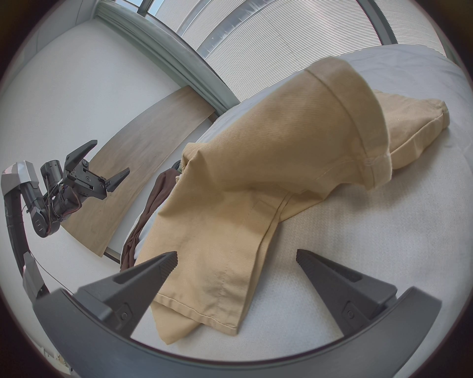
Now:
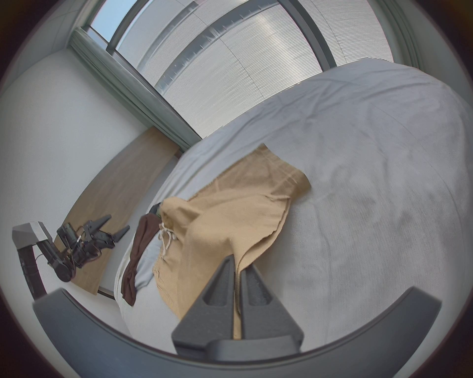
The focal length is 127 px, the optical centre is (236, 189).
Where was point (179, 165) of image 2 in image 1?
[214, 126]
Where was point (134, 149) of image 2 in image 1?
[165, 107]
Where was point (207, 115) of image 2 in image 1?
[250, 76]
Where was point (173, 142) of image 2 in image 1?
[209, 105]
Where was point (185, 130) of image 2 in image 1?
[223, 90]
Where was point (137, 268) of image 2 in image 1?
[140, 235]
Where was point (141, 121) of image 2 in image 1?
[174, 80]
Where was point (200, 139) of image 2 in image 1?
[240, 102]
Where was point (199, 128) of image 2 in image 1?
[239, 90]
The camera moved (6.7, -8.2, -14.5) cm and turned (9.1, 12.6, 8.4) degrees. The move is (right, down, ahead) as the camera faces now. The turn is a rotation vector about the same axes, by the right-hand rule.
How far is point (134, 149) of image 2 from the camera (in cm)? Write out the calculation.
Same point in image 1: (165, 107)
Lens distortion: too large to triangulate
Depth by eye ≈ 91.7 cm
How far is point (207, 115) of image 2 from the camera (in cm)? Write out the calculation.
Same point in image 1: (250, 76)
Lens distortion: too large to triangulate
Depth by eye ≈ 113.6 cm
